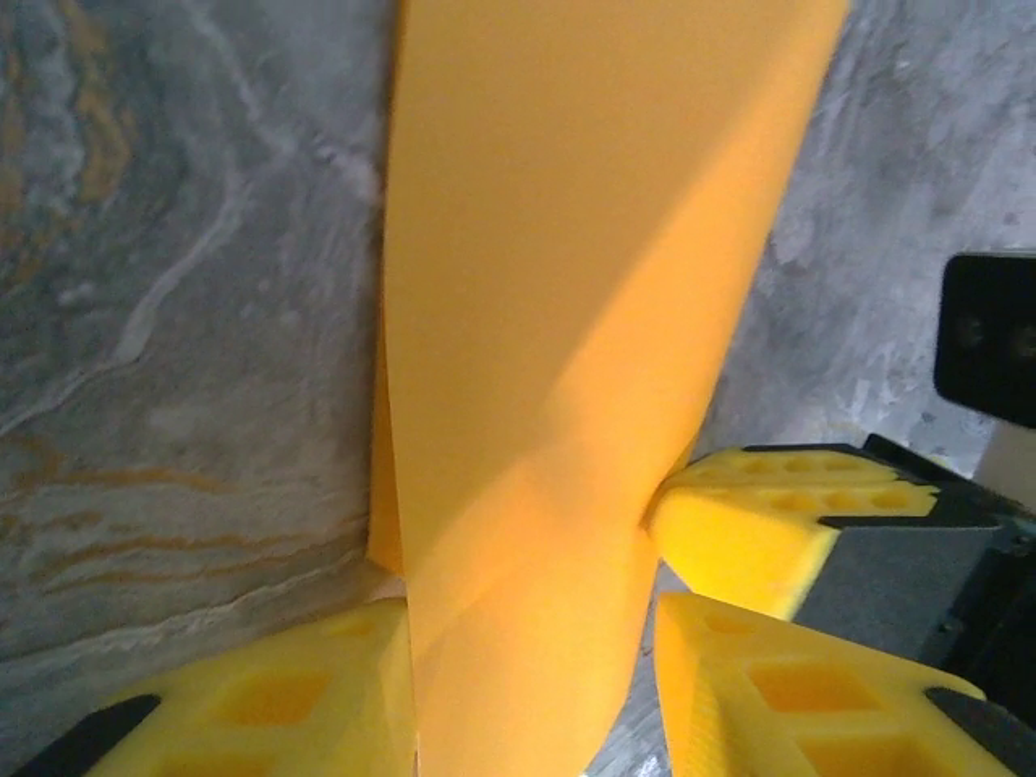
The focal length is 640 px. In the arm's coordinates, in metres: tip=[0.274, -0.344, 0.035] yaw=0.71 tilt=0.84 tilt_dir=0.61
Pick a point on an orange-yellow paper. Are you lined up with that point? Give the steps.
Orange-yellow paper: pixel (591, 152)
Where the gripper would land if lowered vertically: (449, 566)
Offset right in the image ≈ 0.032 m
Offset up in the image ≈ 0.061 m
Image right, in the arm's axes = (cos(yaw), sin(yaw)) = (cos(0.71), sin(0.71)) = (0.758, 0.652)
Image up, in the arm's axes = (-sin(yaw), cos(yaw)) = (-0.652, 0.758)
Move = offset right × image right + offset up × image up = 0.032 × (0.758, 0.652) + 0.061 × (-0.652, 0.758) = (-0.016, 0.067) m
New position = tip + move = (0.274, -0.344) + (-0.016, 0.067) = (0.258, -0.277) m
Distance to move = √((-0.016)² + 0.067²) = 0.069 m
Lined up (within 0.02 m)? 0.069 ≥ 0.02, so no
